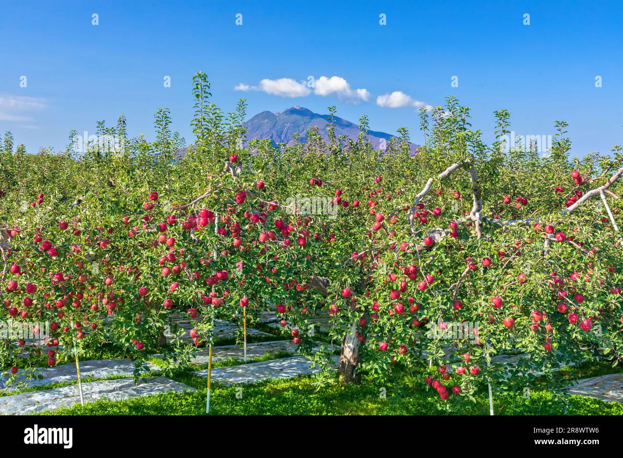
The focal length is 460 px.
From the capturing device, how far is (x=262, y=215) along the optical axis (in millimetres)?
6461

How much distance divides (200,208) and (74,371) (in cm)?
622

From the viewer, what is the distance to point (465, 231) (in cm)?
691

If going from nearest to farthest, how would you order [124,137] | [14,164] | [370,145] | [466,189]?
[466,189], [124,137], [370,145], [14,164]

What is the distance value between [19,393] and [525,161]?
14.5 meters

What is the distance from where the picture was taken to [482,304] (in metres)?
5.75

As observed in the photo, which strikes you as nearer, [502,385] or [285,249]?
[285,249]

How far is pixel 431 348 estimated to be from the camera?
5.99m

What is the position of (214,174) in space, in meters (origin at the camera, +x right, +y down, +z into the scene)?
(-1.37, -0.77, 6.58)

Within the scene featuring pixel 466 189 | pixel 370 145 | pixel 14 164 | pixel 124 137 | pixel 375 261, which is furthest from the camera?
pixel 14 164

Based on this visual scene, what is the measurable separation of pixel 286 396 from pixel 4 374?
482 cm

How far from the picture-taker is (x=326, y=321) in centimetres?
1501

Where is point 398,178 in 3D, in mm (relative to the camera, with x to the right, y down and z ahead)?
(2303, -1319, 12211)

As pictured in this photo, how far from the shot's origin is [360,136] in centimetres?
1898

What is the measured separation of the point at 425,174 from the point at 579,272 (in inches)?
174

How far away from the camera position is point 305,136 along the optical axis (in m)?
24.9

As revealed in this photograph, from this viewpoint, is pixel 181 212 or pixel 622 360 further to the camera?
pixel 622 360

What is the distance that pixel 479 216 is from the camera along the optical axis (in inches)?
282

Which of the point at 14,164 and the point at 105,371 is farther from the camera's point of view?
the point at 14,164

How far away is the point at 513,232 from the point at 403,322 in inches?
79.4

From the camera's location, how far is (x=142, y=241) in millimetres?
6488

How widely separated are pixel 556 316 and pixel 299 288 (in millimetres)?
3508

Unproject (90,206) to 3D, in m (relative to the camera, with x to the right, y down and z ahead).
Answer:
(-3.49, -0.35, 7.33)
